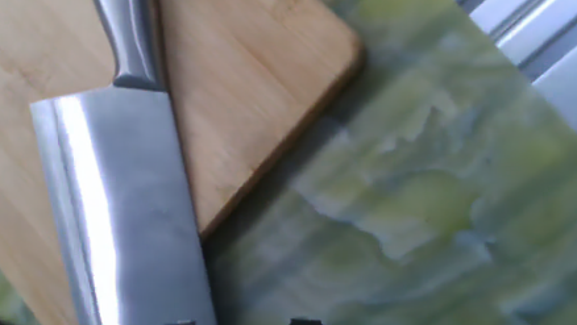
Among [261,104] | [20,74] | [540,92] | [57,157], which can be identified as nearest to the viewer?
[540,92]

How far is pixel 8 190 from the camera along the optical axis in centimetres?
34.0

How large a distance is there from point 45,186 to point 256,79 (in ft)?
0.46

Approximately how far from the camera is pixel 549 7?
258 millimetres

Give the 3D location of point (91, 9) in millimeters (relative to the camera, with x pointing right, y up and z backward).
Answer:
(-106, 82, -315)

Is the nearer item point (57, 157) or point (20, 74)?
point (57, 157)

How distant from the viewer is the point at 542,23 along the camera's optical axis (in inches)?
10.20

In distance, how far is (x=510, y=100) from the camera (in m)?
0.26

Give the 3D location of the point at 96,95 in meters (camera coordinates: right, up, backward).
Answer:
(-0.098, 0.034, -0.299)

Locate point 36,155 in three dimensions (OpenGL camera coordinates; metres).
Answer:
(-0.144, 0.004, -0.332)

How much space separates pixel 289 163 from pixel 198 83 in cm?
6.1

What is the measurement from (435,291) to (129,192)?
0.16 metres

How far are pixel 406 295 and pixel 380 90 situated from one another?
0.316 ft

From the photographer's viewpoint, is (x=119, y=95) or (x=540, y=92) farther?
(x=119, y=95)

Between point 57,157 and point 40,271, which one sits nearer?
point 57,157

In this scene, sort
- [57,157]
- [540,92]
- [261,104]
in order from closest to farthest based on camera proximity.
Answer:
[540,92]
[261,104]
[57,157]

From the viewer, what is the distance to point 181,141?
0.983 feet

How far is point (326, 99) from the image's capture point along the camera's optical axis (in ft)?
0.92

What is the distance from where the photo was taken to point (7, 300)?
1.205ft

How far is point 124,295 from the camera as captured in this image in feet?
0.99

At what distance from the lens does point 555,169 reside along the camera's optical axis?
258 millimetres

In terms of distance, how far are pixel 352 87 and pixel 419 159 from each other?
1.82 inches

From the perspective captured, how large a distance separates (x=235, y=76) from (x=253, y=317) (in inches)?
4.89
